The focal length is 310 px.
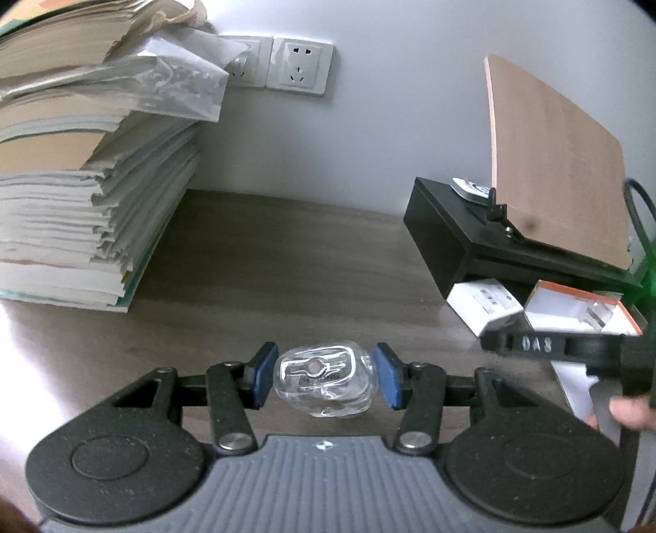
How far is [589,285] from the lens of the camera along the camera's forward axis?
1.183 ft

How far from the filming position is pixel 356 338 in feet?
0.858

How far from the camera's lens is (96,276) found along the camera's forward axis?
200mm

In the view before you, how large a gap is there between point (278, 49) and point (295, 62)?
32 mm

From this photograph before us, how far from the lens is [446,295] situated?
0.327 meters

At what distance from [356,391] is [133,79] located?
200 mm

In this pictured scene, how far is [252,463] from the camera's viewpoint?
5.2 centimetres

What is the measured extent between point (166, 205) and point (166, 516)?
0.326m

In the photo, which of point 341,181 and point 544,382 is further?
point 341,181

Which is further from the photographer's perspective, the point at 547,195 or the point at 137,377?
the point at 547,195

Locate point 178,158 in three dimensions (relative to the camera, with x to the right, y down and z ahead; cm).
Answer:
(-17.7, -14.6, 31.3)

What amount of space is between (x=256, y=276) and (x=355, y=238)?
0.155 meters

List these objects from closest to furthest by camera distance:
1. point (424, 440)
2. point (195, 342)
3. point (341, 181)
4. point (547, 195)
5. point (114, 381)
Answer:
point (424, 440)
point (114, 381)
point (195, 342)
point (547, 195)
point (341, 181)

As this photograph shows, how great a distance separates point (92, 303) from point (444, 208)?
393 mm

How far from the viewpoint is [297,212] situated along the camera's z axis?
43.1 centimetres

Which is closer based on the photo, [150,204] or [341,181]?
[150,204]

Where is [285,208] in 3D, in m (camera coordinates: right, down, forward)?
(-0.060, -0.106, 0.437)

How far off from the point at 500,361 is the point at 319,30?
18.53 inches

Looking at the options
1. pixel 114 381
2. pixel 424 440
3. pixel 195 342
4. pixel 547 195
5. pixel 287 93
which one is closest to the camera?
pixel 424 440

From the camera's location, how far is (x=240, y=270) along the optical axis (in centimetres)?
30.6

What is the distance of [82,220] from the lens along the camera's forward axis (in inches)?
6.36

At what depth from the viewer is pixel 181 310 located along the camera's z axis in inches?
9.73

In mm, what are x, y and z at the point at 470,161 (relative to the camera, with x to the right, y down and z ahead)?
(239, -199, 442)
